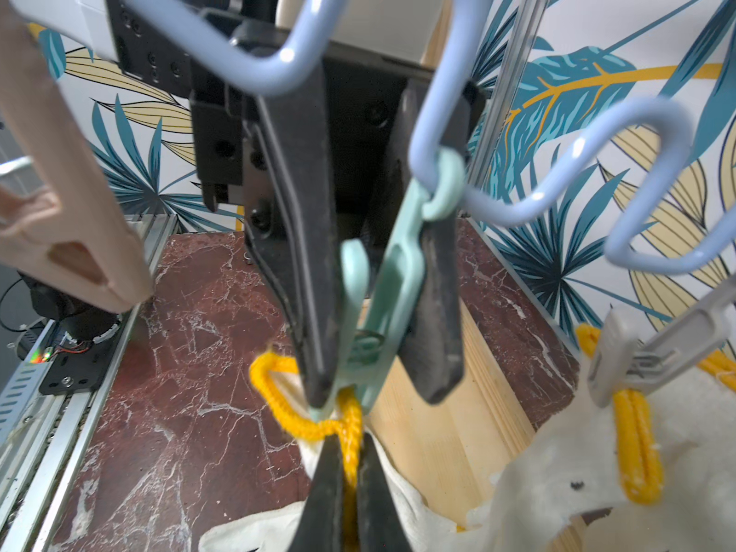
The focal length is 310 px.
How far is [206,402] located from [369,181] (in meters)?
0.418

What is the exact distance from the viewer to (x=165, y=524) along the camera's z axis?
31.9 centimetres

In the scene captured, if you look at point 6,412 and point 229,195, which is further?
point 6,412

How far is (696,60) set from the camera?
0.397 metres

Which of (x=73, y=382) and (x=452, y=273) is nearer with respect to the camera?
(x=452, y=273)

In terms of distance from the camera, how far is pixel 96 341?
0.439 m

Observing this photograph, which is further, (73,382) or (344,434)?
(73,382)

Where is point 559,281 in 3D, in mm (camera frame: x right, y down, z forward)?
(352, 8, 602)

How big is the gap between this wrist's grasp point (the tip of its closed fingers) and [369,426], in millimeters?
342

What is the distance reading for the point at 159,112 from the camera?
560 mm

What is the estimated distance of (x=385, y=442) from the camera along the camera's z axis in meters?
0.399

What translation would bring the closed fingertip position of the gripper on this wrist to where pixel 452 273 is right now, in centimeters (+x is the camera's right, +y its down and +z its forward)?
(2.4, -5.0, -2.7)

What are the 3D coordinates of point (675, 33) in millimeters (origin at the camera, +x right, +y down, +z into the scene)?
(383, -283, 413)

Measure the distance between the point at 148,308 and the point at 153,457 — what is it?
240mm

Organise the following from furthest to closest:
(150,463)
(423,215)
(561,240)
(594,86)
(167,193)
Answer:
(167,193) > (561,240) > (594,86) > (150,463) > (423,215)

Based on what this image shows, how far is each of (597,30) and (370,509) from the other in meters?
0.687

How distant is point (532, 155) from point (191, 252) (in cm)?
71.3

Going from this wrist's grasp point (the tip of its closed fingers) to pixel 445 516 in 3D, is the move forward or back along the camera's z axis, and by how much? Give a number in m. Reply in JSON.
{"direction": "forward", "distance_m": 0.256}

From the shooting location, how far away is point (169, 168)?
63.1cm

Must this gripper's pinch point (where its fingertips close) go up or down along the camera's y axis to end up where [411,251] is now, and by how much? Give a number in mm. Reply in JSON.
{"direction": "up", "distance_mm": 54}

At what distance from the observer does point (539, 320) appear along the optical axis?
588 mm

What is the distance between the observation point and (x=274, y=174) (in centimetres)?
7.0

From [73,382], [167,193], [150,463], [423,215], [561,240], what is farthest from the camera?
[167,193]

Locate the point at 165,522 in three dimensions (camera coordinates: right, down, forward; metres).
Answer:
(-0.216, 0.245, 0.320)

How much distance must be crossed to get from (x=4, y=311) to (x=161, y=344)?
0.269m

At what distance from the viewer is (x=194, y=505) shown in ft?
1.095

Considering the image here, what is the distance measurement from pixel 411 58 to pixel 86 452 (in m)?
0.508
